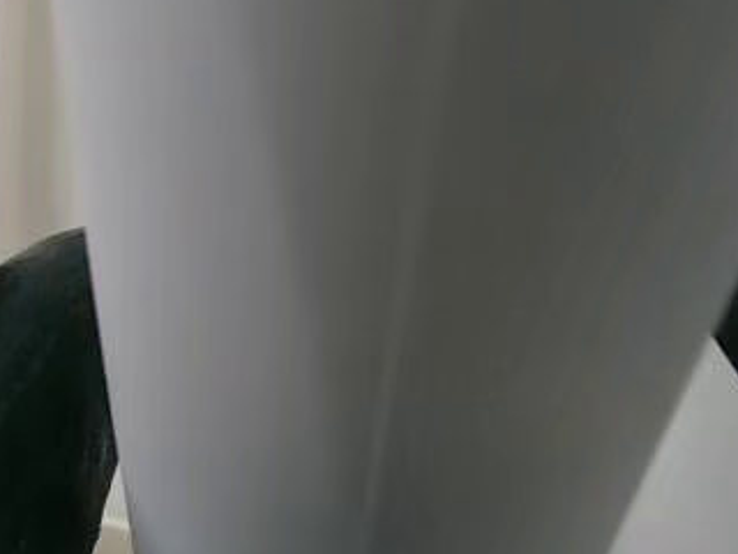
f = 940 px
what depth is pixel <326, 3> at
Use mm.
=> 41
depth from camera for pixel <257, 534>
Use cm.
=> 6.4
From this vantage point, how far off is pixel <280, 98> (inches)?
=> 1.8
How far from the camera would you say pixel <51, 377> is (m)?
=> 0.067
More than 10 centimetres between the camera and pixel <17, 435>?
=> No
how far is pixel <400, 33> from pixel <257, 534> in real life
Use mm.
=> 37
